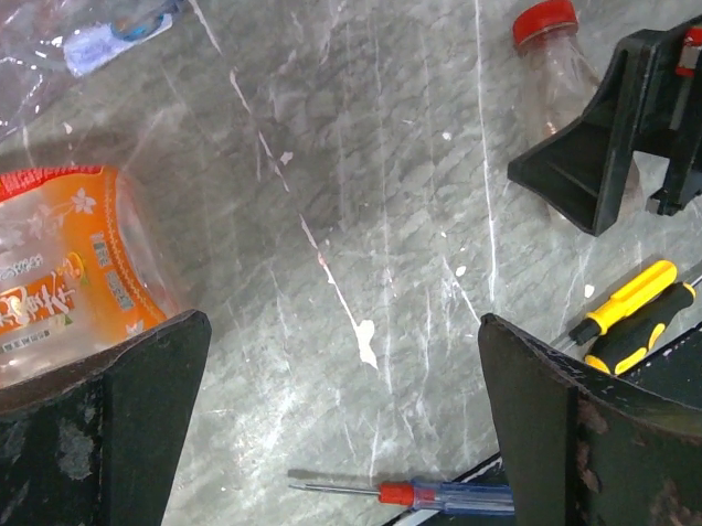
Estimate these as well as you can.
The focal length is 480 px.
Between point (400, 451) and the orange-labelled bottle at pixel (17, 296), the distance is 25 cm.
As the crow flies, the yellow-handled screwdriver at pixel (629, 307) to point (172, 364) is 34 cm.
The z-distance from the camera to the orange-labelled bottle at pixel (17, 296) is 24 cm.
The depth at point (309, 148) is 31 cm.
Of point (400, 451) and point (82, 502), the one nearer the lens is point (82, 502).
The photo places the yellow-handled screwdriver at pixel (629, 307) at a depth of 34 cm.
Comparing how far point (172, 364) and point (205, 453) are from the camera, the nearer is point (172, 364).
